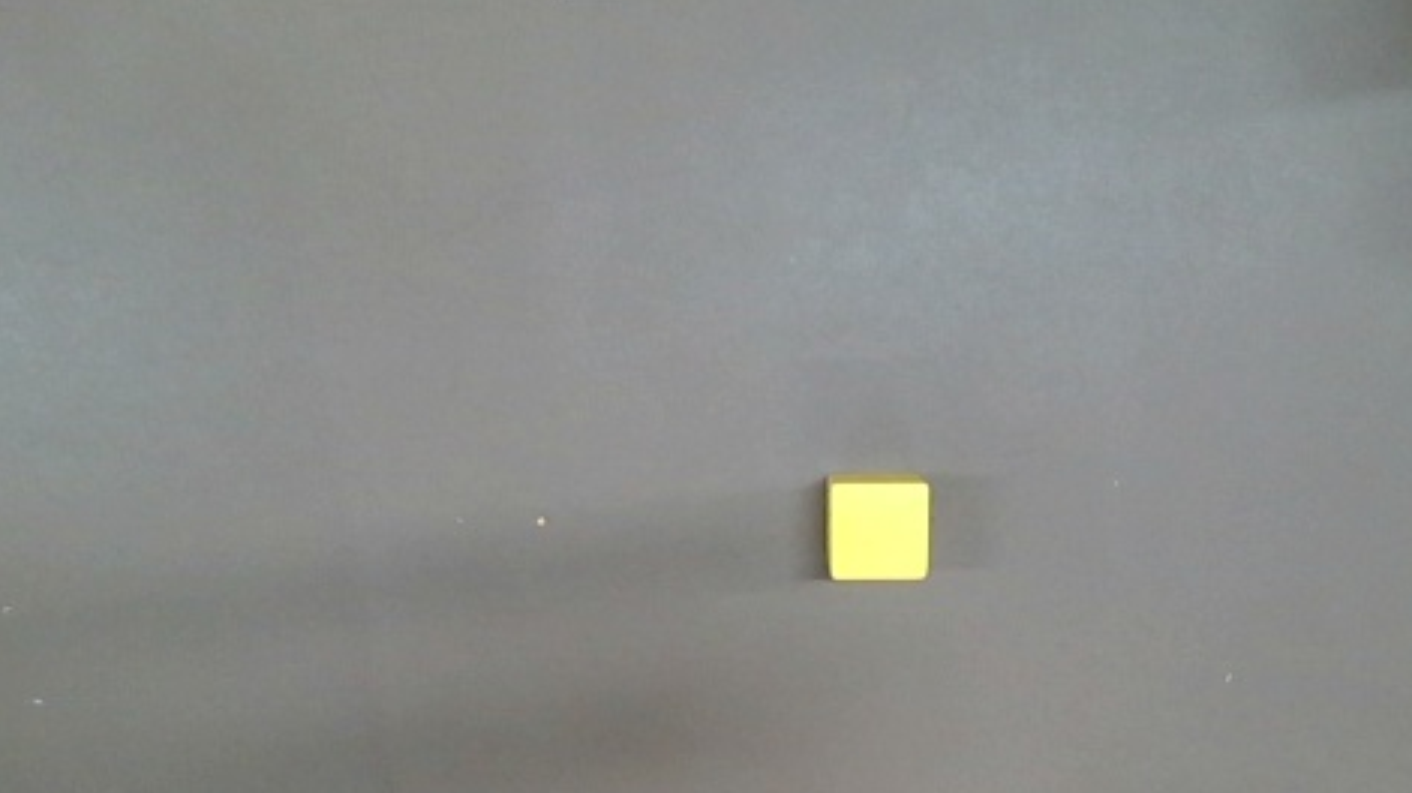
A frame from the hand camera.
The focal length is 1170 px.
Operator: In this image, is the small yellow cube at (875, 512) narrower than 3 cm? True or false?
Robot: False.
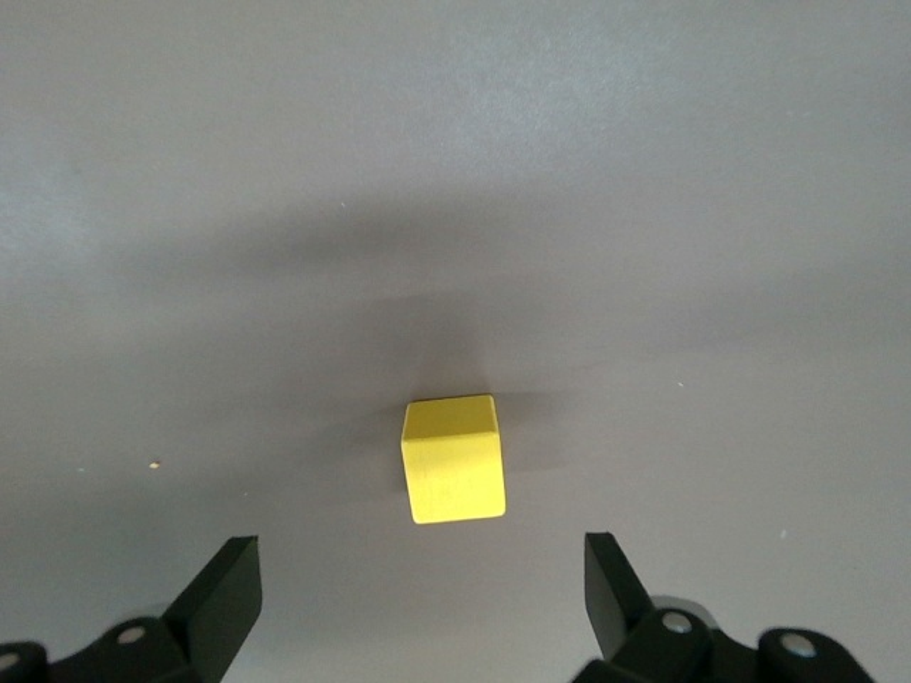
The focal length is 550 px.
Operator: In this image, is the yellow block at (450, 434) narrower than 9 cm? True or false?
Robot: True.
